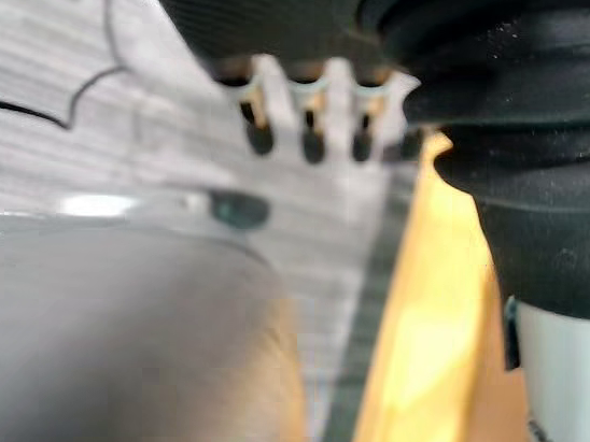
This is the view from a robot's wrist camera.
How far into the scene is point (524, 18), counting from the camera? Round it.
4cm.
Which is farther away in this picture, point (185, 110) or point (321, 272)?
Point (321, 272).
What's the as-the-crow-flies distance from point (524, 18) to point (321, 272)? Round it.
58cm.
What's the depth of point (125, 168) in this frame? Round it.
50cm.
Judge whether point (298, 59) lies more than 15cm away from the camera.
Nope.
Taking 4cm as the threshold, is point (291, 55) beyond it from the camera?
Yep.
